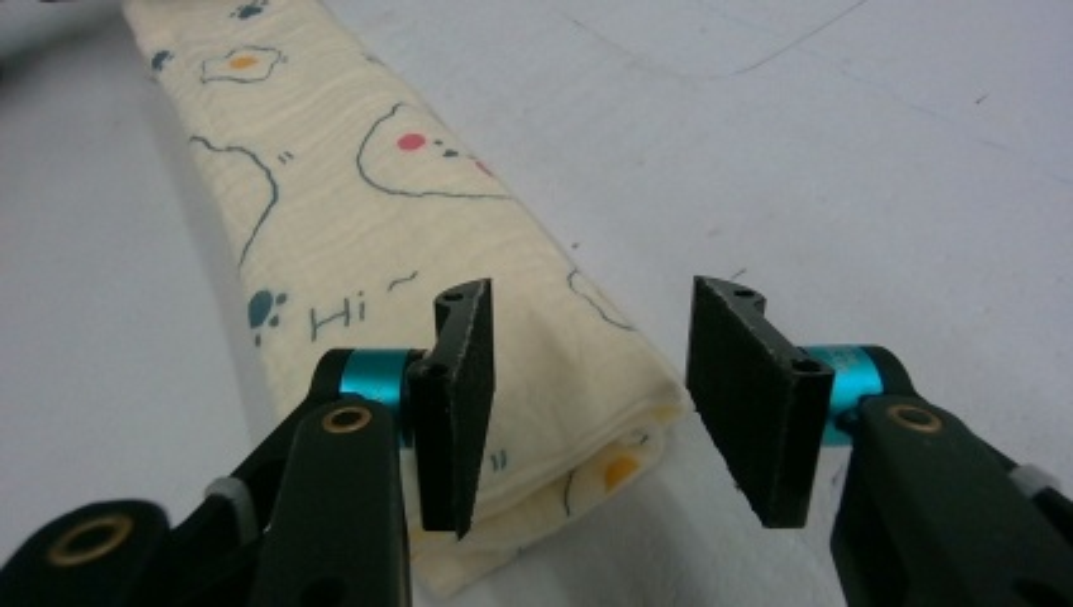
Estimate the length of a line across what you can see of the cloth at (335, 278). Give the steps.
Real size ≈ 7.2 cm
Edges: (259, 343), (476, 160)
Apparent size = √((476 - 259)² + (343 - 160)²) = 284 px
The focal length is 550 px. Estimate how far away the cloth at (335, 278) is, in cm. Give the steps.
Depth = focal length × real size / apparent size = 550 × 7.2 / 284 = 13.9 cm
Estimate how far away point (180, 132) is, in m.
0.24
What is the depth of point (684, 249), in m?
0.14
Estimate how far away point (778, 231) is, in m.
0.14
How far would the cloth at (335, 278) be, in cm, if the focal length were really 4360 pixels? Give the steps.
Depth = focal length × real size / apparent size = 4360 × 7.2 / 284 = 110.5 cm
